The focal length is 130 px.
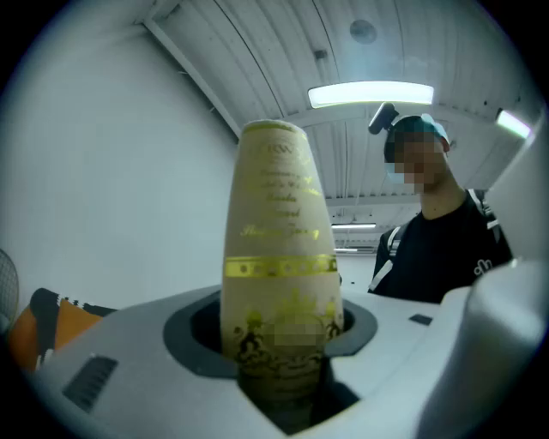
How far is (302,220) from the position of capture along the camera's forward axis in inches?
2.73

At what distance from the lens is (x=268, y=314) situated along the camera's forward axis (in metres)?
0.052

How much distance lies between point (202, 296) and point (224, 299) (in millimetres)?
24

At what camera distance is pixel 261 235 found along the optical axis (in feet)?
0.213

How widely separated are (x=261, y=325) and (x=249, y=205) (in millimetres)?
61

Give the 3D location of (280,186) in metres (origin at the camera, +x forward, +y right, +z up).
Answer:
(0.073, 0.004, 0.019)

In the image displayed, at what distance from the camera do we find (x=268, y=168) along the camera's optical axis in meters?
0.076

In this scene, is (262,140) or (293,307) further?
(262,140)

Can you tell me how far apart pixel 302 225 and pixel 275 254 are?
0.021 meters

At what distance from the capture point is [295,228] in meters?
0.067

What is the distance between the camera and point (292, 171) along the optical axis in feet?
0.258

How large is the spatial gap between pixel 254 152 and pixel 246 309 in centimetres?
9.2

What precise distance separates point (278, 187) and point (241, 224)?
0.029m

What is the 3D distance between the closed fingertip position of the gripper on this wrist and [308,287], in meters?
0.057

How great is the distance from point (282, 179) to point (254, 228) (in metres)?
0.033

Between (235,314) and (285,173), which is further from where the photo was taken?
(285,173)

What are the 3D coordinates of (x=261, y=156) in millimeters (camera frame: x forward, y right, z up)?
(79, -8, 41)

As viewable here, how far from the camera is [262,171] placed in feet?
0.249

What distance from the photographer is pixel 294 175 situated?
0.255 feet

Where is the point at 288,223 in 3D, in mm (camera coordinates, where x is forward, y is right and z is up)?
(67, 8, -2)

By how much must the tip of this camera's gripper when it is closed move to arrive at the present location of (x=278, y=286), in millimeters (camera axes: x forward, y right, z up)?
(-54, -6, 22)

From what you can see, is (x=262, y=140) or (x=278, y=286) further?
(x=262, y=140)

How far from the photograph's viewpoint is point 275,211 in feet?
0.225
